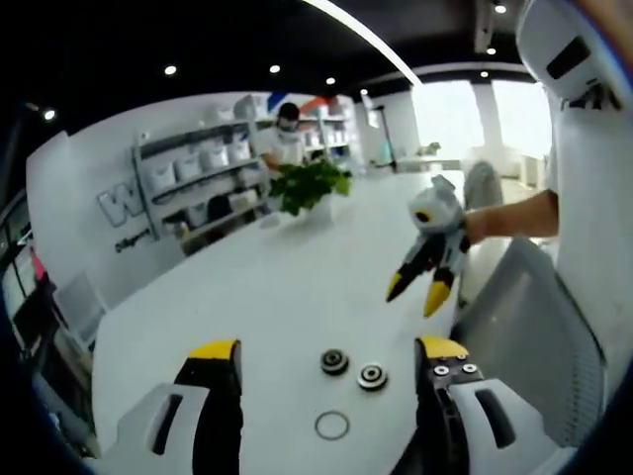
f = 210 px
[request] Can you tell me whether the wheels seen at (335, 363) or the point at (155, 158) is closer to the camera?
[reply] The wheels seen at (335, 363)
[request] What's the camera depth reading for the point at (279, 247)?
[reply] 31.6 in
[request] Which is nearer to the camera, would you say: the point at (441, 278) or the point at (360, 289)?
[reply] The point at (441, 278)
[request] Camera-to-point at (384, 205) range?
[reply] 39.7 in
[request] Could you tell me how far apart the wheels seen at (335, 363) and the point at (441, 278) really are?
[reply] 7.6 in
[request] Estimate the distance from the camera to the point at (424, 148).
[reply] 139.4 in
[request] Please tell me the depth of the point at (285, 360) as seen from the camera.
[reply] 12.5 in
